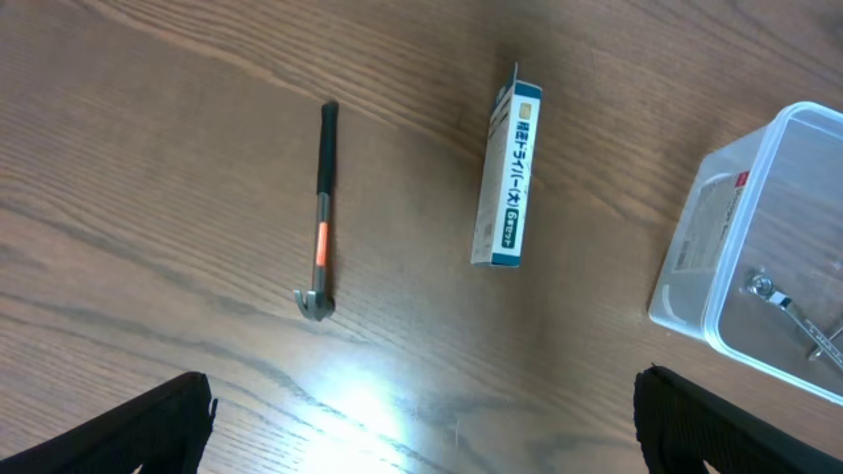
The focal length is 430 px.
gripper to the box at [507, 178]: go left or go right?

right

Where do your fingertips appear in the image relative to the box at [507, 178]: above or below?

below

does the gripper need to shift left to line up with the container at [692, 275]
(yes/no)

no

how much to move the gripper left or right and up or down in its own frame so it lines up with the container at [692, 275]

right 0.207 meters, down 0.099 meters

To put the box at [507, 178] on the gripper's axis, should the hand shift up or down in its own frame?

down

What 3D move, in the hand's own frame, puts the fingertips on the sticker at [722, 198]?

right 0.233 meters, down 0.046 meters, forward 0.242 meters

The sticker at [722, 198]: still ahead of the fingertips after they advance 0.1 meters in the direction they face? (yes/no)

yes

